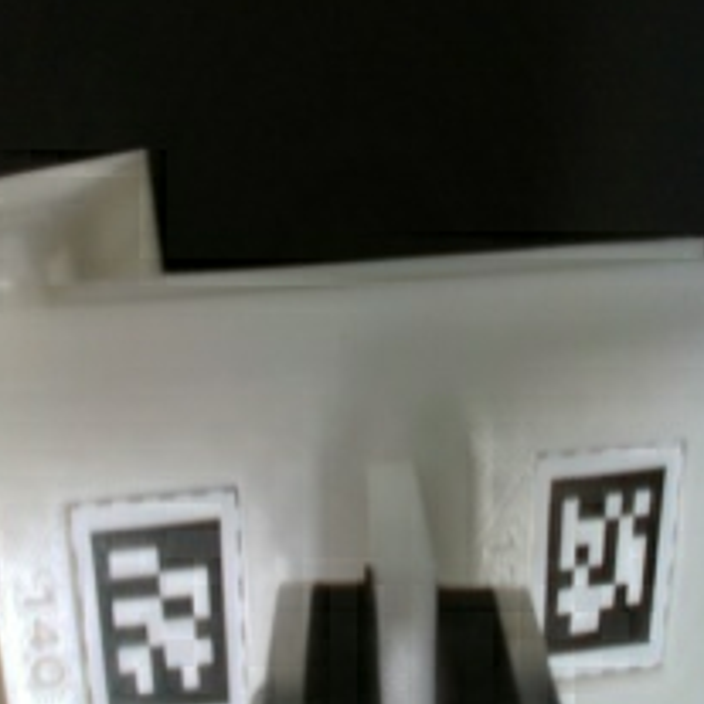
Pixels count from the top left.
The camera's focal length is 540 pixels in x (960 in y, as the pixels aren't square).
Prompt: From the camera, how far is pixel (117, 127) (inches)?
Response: 5.2 in

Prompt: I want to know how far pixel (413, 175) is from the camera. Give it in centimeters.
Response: 13.7 cm

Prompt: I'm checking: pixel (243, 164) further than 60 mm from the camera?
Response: Yes

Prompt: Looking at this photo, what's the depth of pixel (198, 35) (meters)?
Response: 0.128 m

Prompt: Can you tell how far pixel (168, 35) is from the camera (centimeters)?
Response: 12.8 cm

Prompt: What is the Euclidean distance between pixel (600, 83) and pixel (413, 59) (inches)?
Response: 1.9 in

